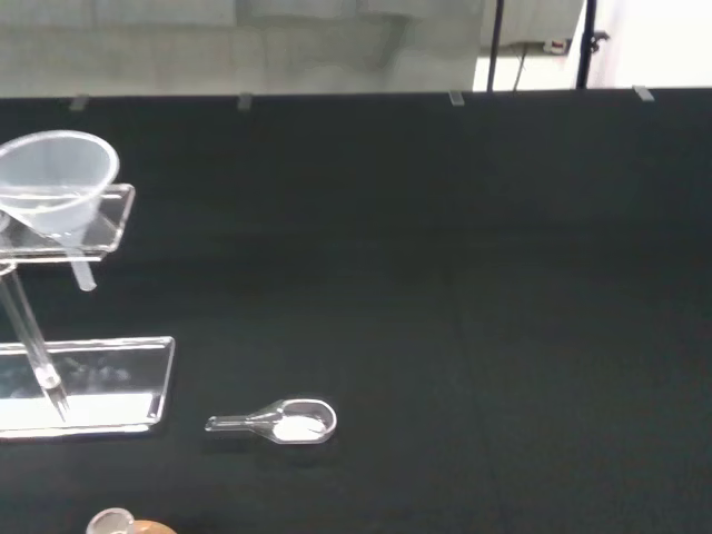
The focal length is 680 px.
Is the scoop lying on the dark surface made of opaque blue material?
No, it's clear and see-through.
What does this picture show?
It shows a funnel in a clear stand and a transparent scoop on a dark surface, with part of another item at the bottom edge.
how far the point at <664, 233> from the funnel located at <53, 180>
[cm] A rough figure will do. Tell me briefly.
Roughly 64cm.
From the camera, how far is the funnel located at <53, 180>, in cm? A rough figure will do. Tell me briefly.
Roughly 49cm.
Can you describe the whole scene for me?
A dark surface holds a clear plastic stand on the left with a translucent funnel resting in it, and a clear scoop lies nearby. At the bottom edge, a round clear item and something orange-brown are partly in view. Behind the dark surface are a grey, concrete-looking area and a bright area with dark poles.
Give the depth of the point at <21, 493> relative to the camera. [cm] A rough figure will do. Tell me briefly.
It's roughly 52cm from the lens.
